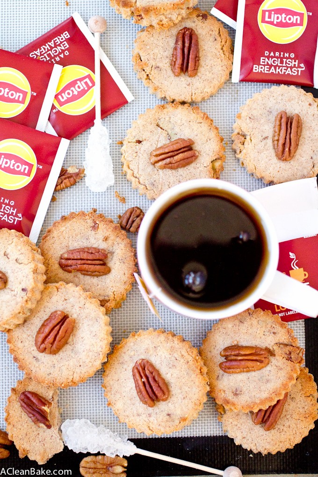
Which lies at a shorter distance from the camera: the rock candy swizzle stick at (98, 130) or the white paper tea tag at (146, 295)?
the white paper tea tag
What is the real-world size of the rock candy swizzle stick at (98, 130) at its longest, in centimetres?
12 centimetres
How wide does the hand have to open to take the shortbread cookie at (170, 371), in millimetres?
67 millimetres
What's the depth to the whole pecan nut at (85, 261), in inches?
16 inches
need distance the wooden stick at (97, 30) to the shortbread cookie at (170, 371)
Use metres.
0.23 metres
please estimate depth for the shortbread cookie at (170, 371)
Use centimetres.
41 centimetres
